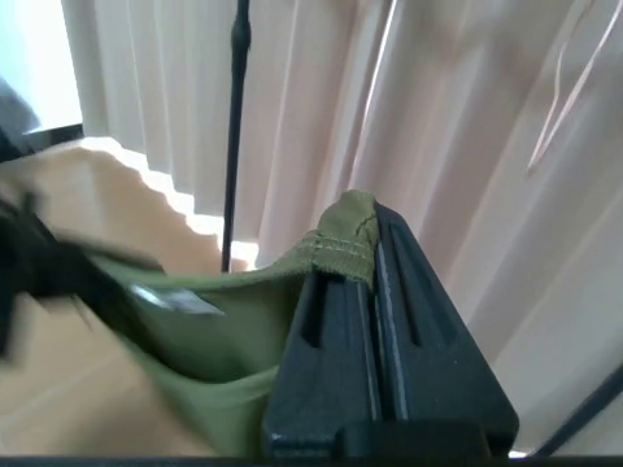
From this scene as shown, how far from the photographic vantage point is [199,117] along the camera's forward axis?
1131 millimetres

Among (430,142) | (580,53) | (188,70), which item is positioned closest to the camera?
(580,53)

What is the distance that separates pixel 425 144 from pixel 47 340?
1.080m

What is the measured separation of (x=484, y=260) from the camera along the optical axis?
824 mm

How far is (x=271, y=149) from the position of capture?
102.6cm

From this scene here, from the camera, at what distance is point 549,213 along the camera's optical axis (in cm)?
70.5

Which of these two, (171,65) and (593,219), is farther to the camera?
(171,65)

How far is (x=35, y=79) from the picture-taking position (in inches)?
63.33

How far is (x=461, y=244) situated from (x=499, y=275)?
95mm

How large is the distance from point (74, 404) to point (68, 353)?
0.149 meters

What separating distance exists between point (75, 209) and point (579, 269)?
1.532 meters

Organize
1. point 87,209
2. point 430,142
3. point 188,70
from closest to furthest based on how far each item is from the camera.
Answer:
point 430,142 < point 188,70 < point 87,209

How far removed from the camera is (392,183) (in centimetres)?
86.5

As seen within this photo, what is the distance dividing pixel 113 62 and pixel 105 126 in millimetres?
282

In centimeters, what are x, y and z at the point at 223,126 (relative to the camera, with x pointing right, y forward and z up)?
(-22.5, 111.1, 27.7)

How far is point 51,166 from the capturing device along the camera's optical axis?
1683 millimetres

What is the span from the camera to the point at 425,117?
2.476 feet

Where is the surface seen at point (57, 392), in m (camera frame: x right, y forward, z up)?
(-0.613, 1.044, -0.385)

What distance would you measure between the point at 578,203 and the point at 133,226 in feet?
4.322

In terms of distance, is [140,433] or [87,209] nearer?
[140,433]

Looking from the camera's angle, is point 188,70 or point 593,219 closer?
point 593,219

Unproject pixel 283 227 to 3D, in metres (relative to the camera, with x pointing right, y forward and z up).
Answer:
(-0.071, 1.121, 0.014)

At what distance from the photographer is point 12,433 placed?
0.970 metres
